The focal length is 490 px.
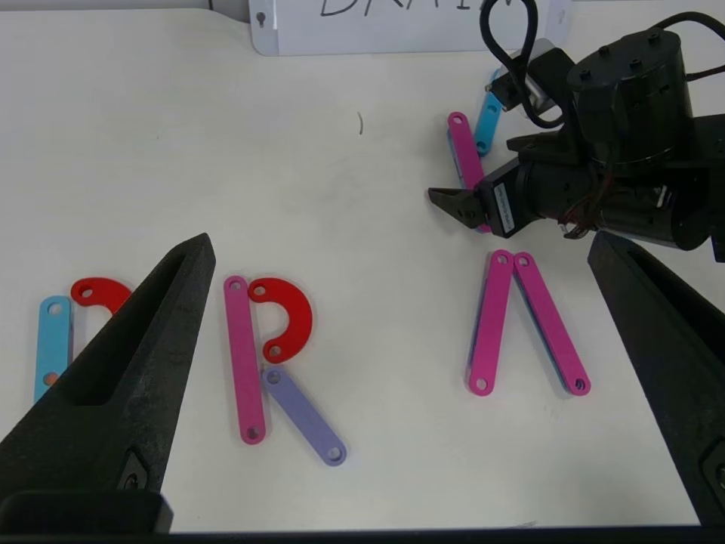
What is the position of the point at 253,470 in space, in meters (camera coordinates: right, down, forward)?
(-0.077, 0.140, 0.346)

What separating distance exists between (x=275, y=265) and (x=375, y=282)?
0.09 m

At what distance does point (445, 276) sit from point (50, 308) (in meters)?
0.31

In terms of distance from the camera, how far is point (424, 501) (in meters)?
0.35

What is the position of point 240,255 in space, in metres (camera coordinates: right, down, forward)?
(-0.101, -0.014, 0.408)

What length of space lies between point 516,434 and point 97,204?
391 mm

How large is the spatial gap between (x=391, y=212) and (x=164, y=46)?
29.0cm

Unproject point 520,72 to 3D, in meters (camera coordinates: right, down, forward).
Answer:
(0.114, -0.144, 0.346)

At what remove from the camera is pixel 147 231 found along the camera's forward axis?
405mm

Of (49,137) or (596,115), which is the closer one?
(596,115)

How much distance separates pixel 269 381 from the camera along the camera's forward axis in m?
0.37

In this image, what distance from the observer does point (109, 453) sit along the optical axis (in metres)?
0.07

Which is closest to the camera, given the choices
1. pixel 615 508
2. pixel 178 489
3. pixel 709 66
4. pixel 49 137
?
pixel 178 489

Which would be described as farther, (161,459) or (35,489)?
(161,459)

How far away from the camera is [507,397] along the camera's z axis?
1.294 feet

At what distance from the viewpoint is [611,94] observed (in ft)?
0.93

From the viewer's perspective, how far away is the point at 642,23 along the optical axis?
62.7cm

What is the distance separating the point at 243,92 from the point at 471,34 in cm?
26.9

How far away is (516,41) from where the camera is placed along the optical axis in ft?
1.86

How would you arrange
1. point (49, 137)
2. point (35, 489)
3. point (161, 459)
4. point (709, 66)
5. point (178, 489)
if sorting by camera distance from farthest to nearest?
point (709, 66) → point (49, 137) → point (178, 489) → point (161, 459) → point (35, 489)

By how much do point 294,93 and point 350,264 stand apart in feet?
0.65

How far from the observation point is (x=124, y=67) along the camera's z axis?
0.47 m

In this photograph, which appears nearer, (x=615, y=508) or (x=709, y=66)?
(x=615, y=508)
